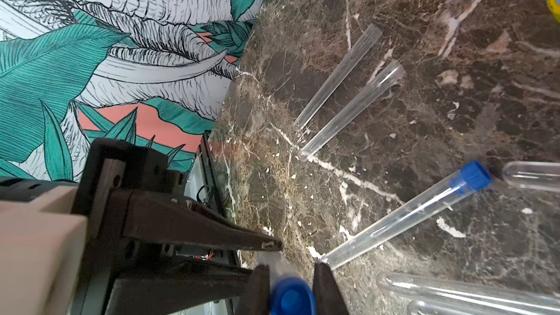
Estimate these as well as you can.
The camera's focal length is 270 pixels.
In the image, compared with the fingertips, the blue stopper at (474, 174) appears higher.
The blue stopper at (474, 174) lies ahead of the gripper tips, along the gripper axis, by 7.0 cm.
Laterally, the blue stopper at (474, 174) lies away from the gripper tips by 11.2 cm to the right.
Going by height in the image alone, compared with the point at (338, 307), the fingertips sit higher.
